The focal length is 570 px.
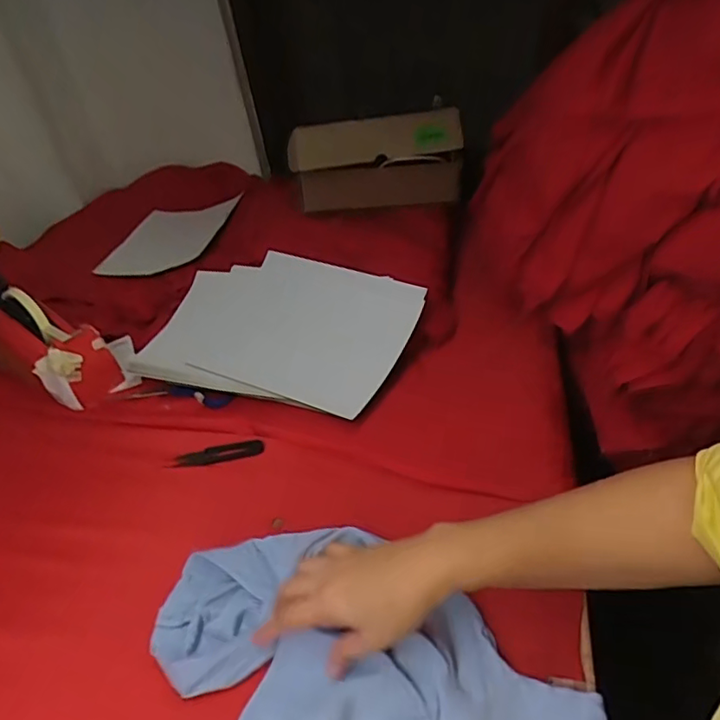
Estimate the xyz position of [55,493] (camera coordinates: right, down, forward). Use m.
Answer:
(-0.329, 0.145, 0.621)

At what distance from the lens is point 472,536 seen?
0.392 metres

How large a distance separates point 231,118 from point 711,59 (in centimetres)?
88.8

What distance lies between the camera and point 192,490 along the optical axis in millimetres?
617

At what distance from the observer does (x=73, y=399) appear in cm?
73.3

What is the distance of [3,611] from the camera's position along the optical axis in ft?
1.679

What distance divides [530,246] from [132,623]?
58.2cm

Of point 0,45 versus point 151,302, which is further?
point 0,45

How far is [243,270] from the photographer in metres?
0.869

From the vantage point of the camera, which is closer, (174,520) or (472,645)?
(472,645)

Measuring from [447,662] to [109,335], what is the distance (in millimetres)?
675

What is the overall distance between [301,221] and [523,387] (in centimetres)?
43.1

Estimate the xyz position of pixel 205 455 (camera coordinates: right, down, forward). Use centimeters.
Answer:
(-17.6, 10.9, 65.3)

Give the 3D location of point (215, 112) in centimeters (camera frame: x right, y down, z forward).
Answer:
(-29.5, -50.5, 117.2)

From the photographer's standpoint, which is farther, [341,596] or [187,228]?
[187,228]

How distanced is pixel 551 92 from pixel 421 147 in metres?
0.351

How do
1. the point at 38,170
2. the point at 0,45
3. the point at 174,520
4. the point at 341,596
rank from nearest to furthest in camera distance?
the point at 341,596 → the point at 174,520 → the point at 0,45 → the point at 38,170

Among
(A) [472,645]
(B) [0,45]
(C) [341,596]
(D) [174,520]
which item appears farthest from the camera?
(B) [0,45]

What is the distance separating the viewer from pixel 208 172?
1.260 m

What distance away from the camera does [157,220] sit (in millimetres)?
1146

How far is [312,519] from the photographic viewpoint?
55.3 centimetres

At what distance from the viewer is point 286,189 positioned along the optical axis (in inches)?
41.31

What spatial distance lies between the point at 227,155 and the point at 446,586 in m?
1.087
